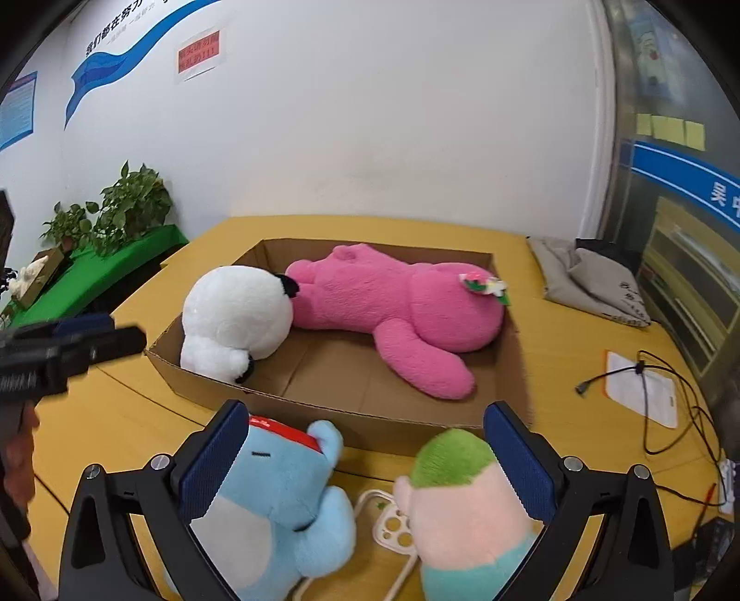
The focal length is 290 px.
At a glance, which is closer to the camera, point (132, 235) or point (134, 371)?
point (134, 371)

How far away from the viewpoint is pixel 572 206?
0.677m

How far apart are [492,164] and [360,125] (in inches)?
15.90

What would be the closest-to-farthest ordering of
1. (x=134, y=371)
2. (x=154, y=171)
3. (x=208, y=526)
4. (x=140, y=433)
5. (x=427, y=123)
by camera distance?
(x=208, y=526)
(x=140, y=433)
(x=134, y=371)
(x=427, y=123)
(x=154, y=171)

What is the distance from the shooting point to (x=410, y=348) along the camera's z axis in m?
0.333

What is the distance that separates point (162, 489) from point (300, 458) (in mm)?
157

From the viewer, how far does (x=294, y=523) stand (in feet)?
0.548

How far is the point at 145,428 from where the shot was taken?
28.1 cm

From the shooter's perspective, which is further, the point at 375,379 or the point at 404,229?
the point at 404,229

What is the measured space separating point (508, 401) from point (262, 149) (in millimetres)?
979

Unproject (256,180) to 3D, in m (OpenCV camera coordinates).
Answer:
(-0.385, -0.487, 0.867)

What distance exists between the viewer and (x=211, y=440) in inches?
2.95

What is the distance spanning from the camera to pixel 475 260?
0.452 meters

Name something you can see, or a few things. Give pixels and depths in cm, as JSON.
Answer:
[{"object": "pink plush", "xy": [398, 310], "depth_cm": 35.3}, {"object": "yellow bench", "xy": [569, 333], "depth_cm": 41.6}]

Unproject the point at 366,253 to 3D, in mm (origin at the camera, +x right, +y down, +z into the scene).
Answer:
(0, -91, 397)

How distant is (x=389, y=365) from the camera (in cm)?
34.5

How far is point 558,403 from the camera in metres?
0.307

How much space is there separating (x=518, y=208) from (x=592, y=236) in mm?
298
